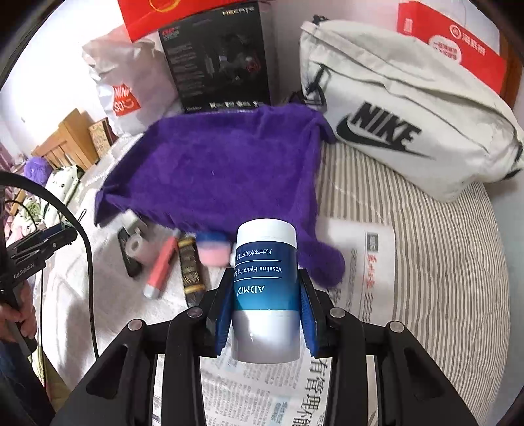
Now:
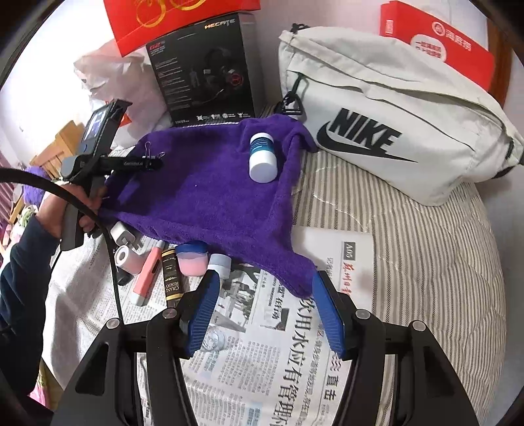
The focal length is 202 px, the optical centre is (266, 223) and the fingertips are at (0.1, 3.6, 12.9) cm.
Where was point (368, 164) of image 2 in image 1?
[387, 158]
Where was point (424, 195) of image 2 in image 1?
[438, 191]
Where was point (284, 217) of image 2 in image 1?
[310, 206]
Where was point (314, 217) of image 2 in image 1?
[337, 208]
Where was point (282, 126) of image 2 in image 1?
[301, 116]
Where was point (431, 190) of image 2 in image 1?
[446, 187]
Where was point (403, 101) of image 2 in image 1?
[423, 99]
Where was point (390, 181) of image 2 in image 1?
[407, 176]
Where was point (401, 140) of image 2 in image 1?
[420, 137]
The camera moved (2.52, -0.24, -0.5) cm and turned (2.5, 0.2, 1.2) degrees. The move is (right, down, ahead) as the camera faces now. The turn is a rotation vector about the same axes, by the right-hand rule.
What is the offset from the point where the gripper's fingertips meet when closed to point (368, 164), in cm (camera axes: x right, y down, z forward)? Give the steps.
In image 1: (387, 158)
Lens distortion: too large to triangulate
Depth by eye ≈ 24.4 cm
Right of the camera ≈ 14.1 cm
Down from the camera ≈ -8.0 cm
From the fingertips = (right, down, depth) − fingertips = (14.1, -8.0, 24.4) − (0.1, 3.6, 12.9) = (14.0, -11.6, 11.5) cm
Would the fingertips close on that exact spot? no
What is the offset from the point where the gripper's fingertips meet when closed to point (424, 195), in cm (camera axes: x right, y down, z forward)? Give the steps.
In image 1: (438, 191)
Lens distortion: too large to triangulate
Depth by eye ≈ 21.0 cm
Right of the camera ≈ 21.4 cm
Down from the camera ≈ -3.7 cm
From the fingertips = (right, down, depth) − fingertips = (21.4, -3.7, 21.0) − (0.1, 3.6, 12.9) = (21.3, -7.3, 8.1) cm
Would the fingertips close on that exact spot? no
